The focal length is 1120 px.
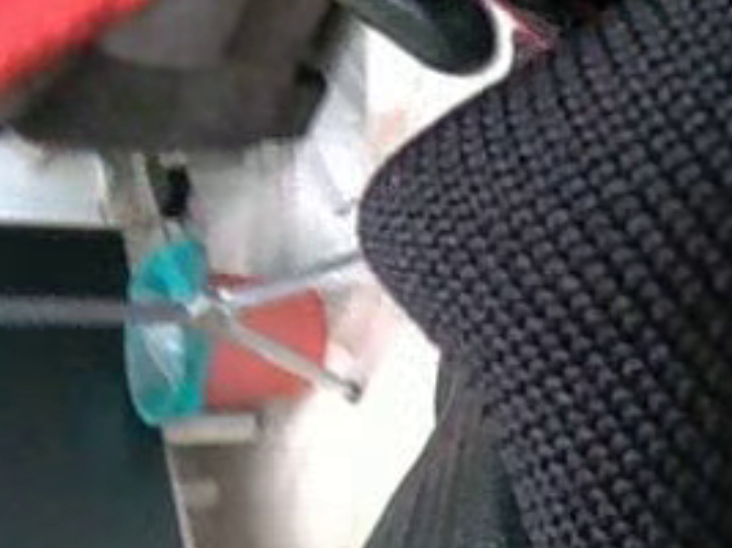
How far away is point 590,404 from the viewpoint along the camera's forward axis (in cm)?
5.5

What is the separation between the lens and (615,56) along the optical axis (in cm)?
5.6

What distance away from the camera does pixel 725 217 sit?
0.055m

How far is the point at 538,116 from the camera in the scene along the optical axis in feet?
0.185

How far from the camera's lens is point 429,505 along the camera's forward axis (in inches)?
2.71

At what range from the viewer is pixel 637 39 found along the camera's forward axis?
0.184 ft

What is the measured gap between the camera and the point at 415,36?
0.207m

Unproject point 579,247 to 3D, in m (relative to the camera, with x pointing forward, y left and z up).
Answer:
(0.055, -0.011, 0.001)

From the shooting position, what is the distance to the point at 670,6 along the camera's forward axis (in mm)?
56

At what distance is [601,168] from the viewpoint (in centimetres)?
5.5
